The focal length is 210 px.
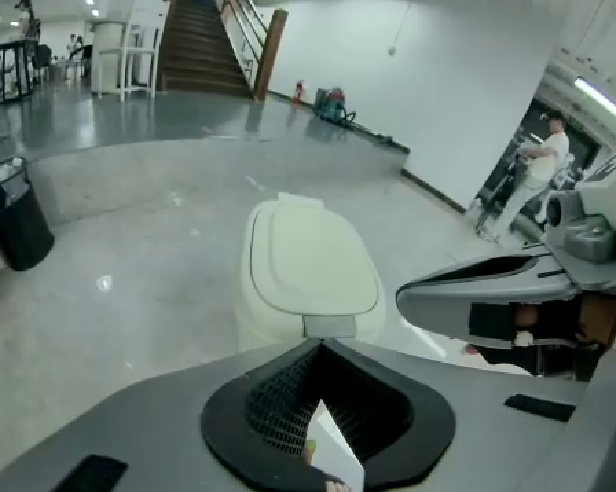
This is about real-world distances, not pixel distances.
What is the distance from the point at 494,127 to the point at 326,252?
9.237 feet

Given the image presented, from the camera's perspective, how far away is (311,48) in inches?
110.44

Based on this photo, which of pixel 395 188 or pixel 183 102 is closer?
pixel 183 102

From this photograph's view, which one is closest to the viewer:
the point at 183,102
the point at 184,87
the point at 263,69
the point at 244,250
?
the point at 244,250

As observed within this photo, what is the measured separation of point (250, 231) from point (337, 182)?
4.830ft

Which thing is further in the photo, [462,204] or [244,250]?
[462,204]

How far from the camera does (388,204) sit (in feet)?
5.41

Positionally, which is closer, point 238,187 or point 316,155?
point 238,187

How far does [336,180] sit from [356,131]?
1419mm

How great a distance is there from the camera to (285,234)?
1.043 feet

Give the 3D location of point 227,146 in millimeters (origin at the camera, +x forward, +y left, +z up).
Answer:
(930, 399, 489)

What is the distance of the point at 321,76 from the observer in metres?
2.89

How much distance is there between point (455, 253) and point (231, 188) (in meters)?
1.59

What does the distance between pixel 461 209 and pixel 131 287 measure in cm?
303.6

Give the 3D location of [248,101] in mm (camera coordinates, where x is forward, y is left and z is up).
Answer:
(2106, 720, 1709)

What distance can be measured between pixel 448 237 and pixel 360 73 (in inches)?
105.78

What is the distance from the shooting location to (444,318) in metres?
0.10

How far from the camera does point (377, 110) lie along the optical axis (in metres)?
2.53

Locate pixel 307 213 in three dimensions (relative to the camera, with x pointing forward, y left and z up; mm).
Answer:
(385, 1, 60)

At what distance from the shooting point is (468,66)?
1564mm

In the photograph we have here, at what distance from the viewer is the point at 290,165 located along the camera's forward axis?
1285mm

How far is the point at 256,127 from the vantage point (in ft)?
4.01

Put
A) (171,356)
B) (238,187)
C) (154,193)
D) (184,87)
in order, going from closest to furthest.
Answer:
(171,356), (154,193), (238,187), (184,87)
